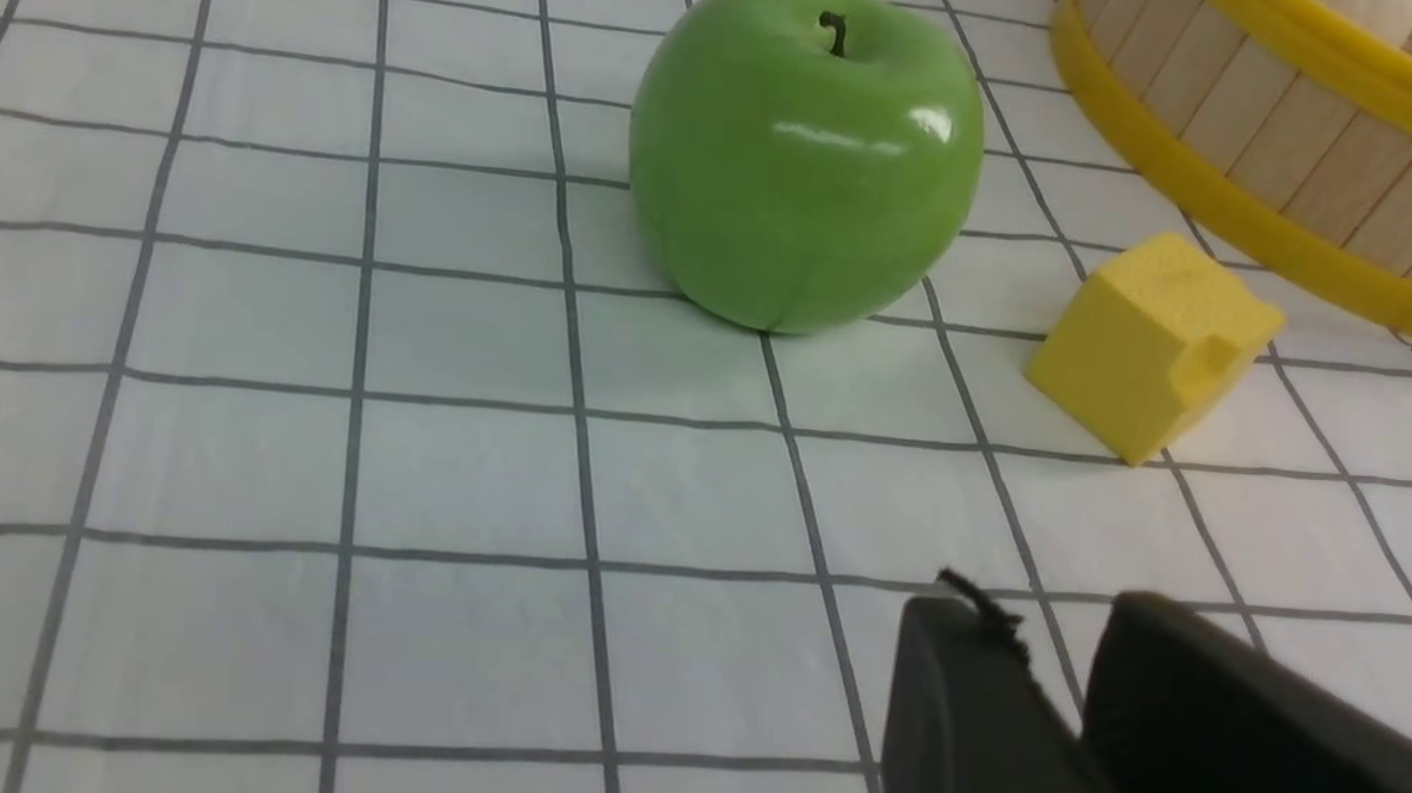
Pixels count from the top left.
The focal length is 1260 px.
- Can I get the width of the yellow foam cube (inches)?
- 1.5 in.
